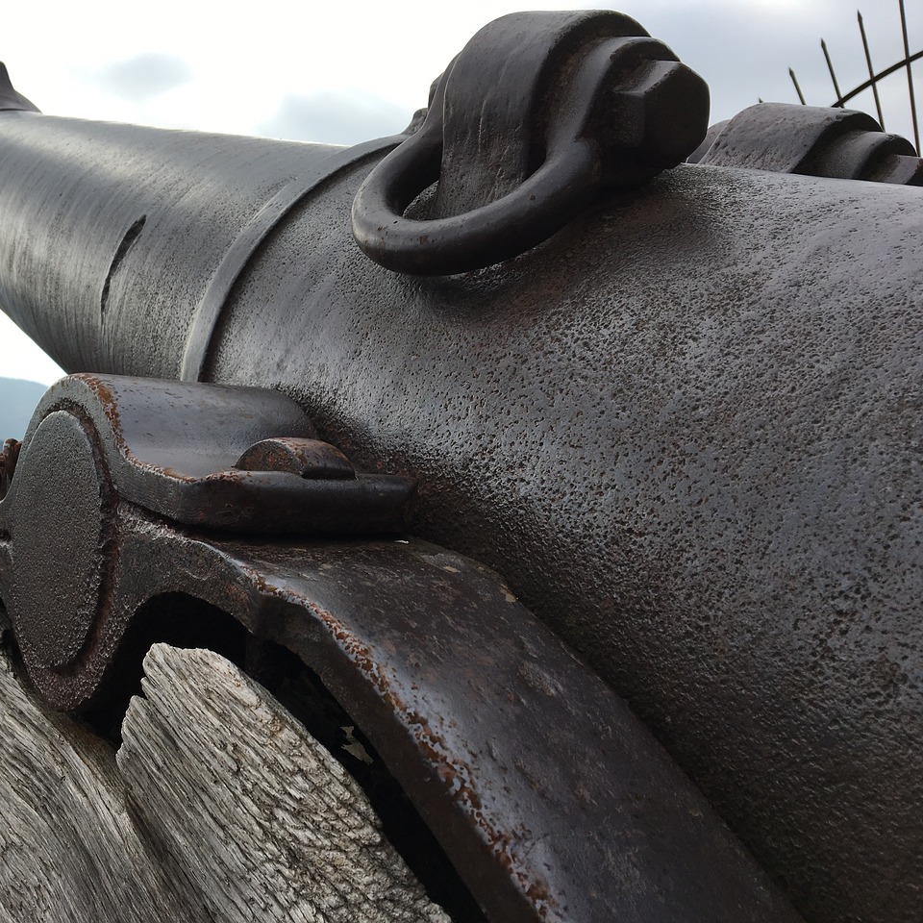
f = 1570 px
how far away is the iron ring handle from the camera in this shot
I need it in inches. Roughly is fine. Answer: 33 in
Determine the distance from the iron ring handle @ column 471, row 225 to the reinforcement band on barrel @ column 254, row 242. I need it in inches. Roughly is fine. Answer: 10 in
Give me the range from the camera to the rusty metal bracket @ column 162, row 482. I need it in inches. Roughly is fine. Answer: 32 in
